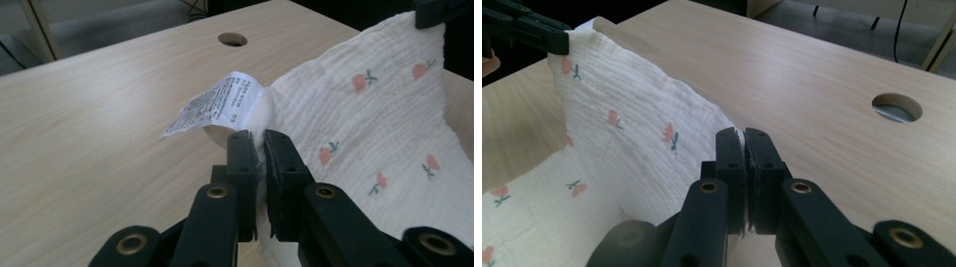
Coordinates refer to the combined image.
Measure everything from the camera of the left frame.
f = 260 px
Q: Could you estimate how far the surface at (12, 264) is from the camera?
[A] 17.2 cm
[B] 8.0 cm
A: A
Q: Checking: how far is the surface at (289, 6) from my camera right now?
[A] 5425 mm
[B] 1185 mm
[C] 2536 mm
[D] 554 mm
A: D
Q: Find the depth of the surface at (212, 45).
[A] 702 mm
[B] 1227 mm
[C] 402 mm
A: C
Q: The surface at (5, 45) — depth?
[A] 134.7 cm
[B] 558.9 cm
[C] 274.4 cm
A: A
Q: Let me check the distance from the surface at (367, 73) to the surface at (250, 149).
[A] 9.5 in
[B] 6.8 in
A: B
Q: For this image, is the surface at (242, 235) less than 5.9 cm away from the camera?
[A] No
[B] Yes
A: A
